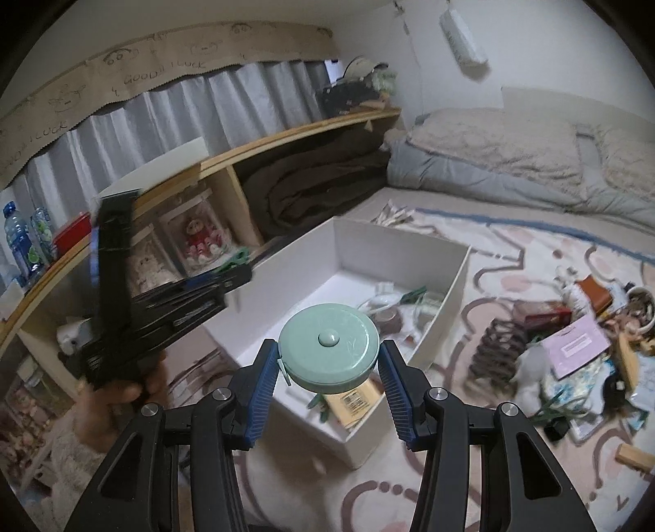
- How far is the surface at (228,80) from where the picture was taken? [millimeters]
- 710 mm.
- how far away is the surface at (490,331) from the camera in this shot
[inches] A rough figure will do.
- I'd estimate 11 in.
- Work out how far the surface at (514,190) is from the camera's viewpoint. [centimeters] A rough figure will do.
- The surface at (514,190) sits about 61 cm away.
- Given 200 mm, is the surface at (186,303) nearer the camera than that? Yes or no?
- Yes.
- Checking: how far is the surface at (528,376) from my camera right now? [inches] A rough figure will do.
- Estimated at 8 in.
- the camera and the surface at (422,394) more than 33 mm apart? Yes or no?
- Yes.
